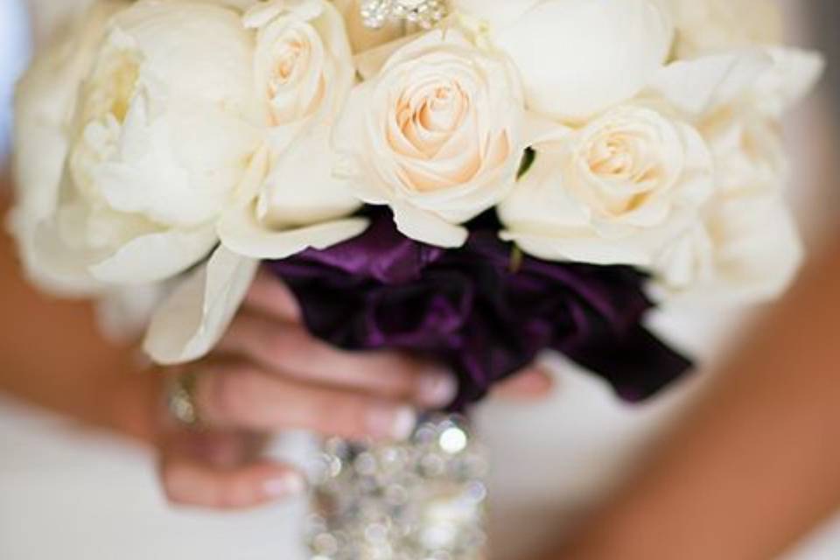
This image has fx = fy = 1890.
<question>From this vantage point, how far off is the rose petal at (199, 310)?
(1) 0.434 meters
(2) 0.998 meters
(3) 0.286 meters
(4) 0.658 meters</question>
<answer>4</answer>
